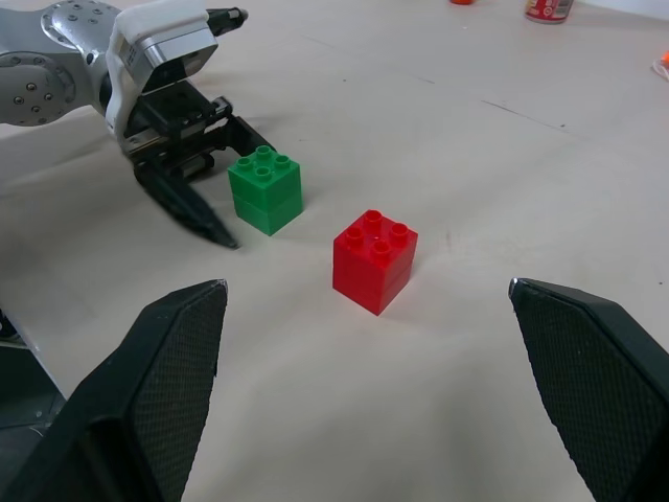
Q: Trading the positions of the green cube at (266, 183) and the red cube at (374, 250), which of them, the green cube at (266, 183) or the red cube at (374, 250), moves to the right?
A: The green cube
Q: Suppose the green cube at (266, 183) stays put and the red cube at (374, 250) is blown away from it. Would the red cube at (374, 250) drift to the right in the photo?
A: Yes
